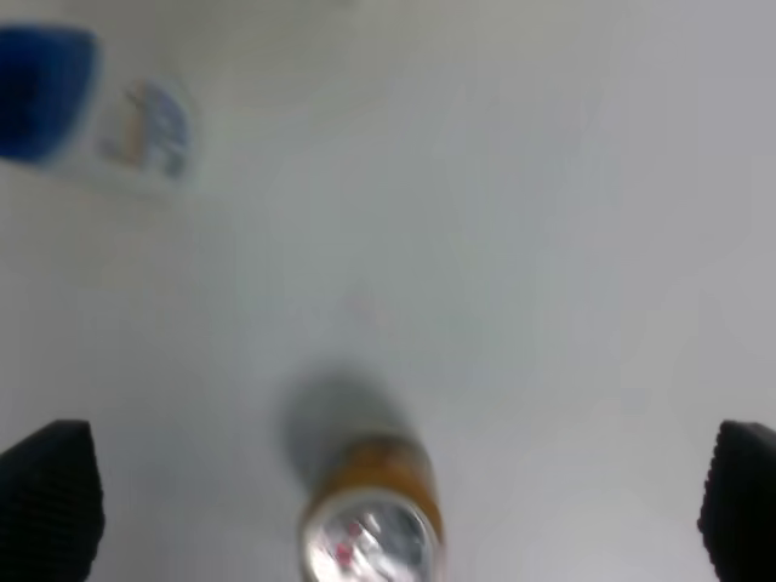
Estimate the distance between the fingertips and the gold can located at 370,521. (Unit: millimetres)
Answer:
192 mm
